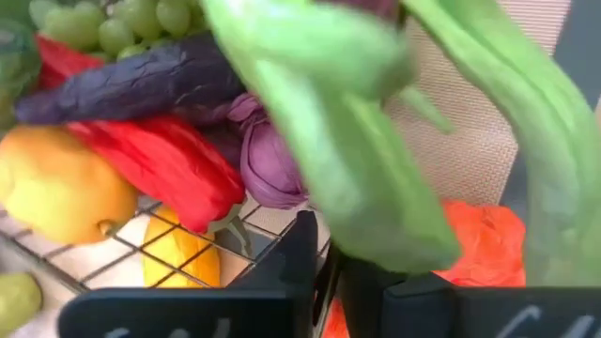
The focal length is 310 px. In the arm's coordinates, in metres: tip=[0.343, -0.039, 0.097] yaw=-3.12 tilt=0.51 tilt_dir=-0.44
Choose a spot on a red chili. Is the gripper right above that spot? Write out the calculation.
Red chili: at (161, 161)
Going straight down, the gripper lands at: (385, 180)
Offset right in the picture: about -0.071 m
Offset up in the picture: about 0.020 m
Picture right, in the arm's axes = (cos(yaw), sin(yaw)) = (cos(-3.12), sin(-3.12)) = (-1.000, -0.022)
Picture up, in the arm's axes = (-sin(yaw), cos(yaw)) = (0.022, -1.000)
Move = offset right * picture right + offset up * picture up = -0.071 * (-1.000, -0.022) + 0.020 * (0.022, -1.000) = (0.071, -0.018) m
Target = tip + move = (0.343, -0.039) + (0.071, -0.018) = (0.414, -0.057) m
Distance to move = sqrt(0.071^2 + (-0.018)^2) = 0.073 m
Lined up (within 0.02 m)? 0.073 >= 0.02, so no
